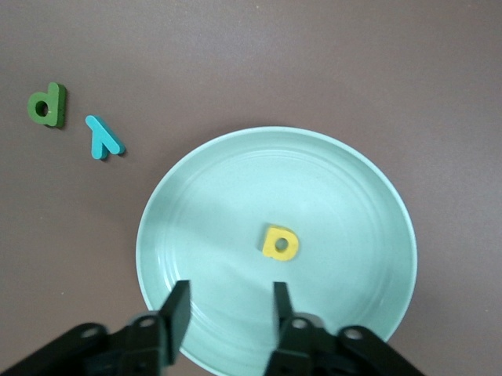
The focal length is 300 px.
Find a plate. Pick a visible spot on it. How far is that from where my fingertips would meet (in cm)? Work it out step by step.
Where the fingertips would meet: pixel (232, 299), depth ~ 16.4 cm
Plate: pixel (255, 179), depth ~ 22.4 cm
Ahead = object depth - fingertip depth = 22.4 - 16.4 = 6.0 cm
Right of the fingertips ~ 1.3 cm
Down from the fingertips ~ -6.7 cm
Straight-line distance = sqrt(ahead**2 + right**2 + down**2) = sqrt(6.0**2 + 1.3**2 + (-6.7)**2) = 9.1 cm
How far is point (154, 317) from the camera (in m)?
0.119
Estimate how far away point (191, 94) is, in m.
0.223
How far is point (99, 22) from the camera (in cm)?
21.9
